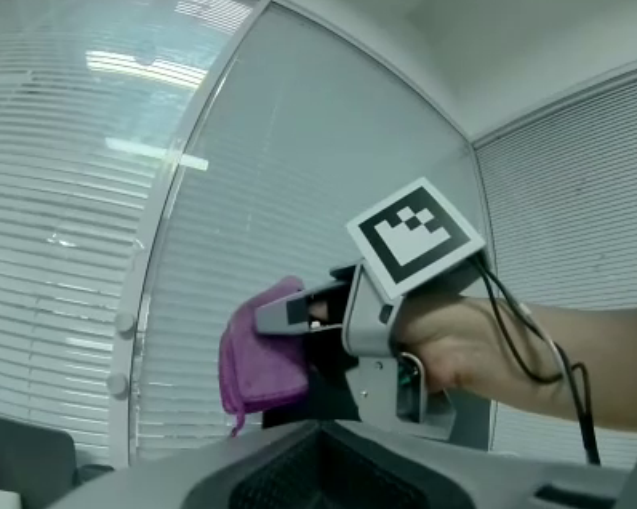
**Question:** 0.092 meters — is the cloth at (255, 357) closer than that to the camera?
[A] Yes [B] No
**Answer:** [B] No

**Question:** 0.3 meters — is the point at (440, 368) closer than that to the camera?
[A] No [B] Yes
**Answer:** [B] Yes

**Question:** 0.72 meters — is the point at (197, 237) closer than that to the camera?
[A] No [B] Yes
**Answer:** [B] Yes

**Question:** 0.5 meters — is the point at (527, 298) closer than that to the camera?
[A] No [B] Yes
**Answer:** [A] No

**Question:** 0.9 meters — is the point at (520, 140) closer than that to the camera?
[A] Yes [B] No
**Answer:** [B] No

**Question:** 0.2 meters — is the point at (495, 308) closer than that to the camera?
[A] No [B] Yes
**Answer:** [B] Yes

